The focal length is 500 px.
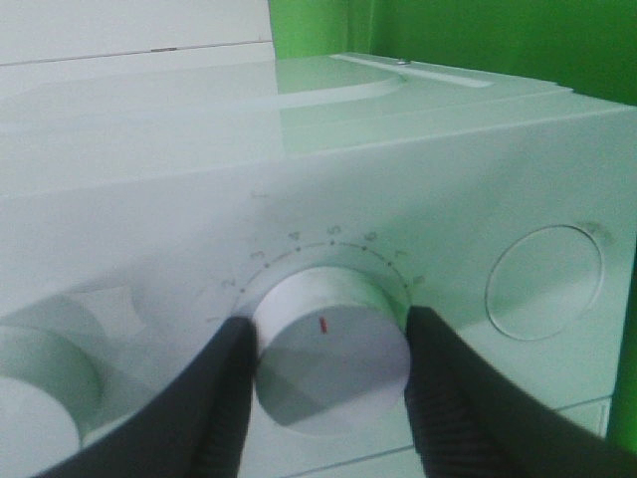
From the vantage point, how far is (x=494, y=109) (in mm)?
133

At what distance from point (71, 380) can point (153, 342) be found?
0.02 m

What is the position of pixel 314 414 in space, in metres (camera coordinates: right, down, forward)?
(-0.001, 0.043, 0.112)

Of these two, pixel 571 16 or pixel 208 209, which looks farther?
pixel 571 16

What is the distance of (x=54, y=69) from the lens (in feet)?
2.49

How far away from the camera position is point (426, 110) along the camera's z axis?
138 millimetres

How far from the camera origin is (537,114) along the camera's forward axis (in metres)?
0.12

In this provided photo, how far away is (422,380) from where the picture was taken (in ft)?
0.33

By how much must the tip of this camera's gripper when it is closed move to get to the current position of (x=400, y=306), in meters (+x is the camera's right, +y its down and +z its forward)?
(0.020, -0.010, 0.004)

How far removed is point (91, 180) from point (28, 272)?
23mm

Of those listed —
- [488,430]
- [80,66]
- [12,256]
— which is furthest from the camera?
[80,66]

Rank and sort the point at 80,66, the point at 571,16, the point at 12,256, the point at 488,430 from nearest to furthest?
the point at 488,430 → the point at 12,256 → the point at 571,16 → the point at 80,66

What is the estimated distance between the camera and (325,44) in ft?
1.52

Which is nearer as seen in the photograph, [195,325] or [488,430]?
[488,430]

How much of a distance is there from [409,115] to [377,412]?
0.08m

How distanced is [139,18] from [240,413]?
79.7 centimetres

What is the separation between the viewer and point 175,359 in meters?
0.12

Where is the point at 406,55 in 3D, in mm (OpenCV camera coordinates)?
(51, -96, 290)

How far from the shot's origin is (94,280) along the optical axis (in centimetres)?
10.8

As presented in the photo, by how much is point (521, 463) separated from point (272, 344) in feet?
0.18

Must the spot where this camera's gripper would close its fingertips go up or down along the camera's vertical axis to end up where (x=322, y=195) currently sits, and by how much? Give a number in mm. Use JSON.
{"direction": "up", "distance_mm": 37}

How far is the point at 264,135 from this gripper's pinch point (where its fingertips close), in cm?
5.5

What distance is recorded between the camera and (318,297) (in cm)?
10.6

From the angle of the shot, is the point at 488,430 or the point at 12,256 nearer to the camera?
the point at 488,430

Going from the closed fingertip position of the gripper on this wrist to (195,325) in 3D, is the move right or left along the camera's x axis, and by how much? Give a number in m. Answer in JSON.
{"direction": "left", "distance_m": 0.029}

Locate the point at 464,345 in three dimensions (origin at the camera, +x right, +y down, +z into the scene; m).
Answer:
(0.030, 0.026, 0.103)

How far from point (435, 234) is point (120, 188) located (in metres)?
0.07
